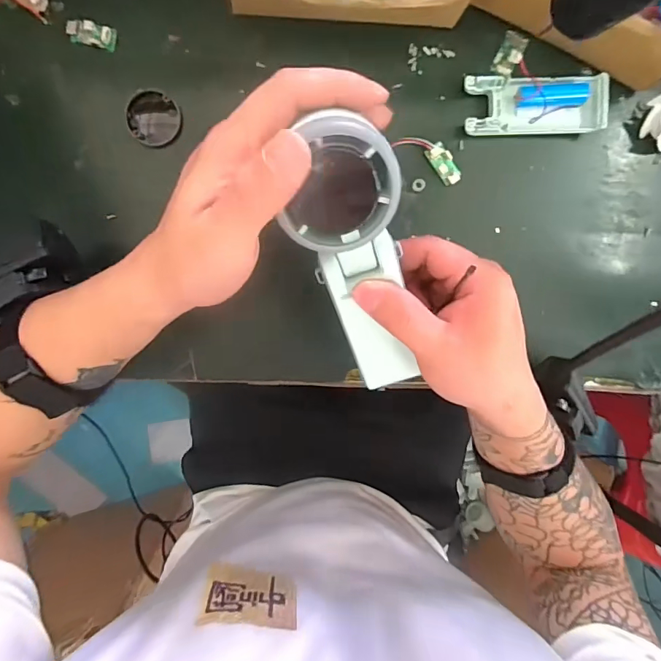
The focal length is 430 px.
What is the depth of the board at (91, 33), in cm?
30.3
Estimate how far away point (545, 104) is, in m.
0.31
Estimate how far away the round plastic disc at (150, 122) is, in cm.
31.1
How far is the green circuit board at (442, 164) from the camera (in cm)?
33.0
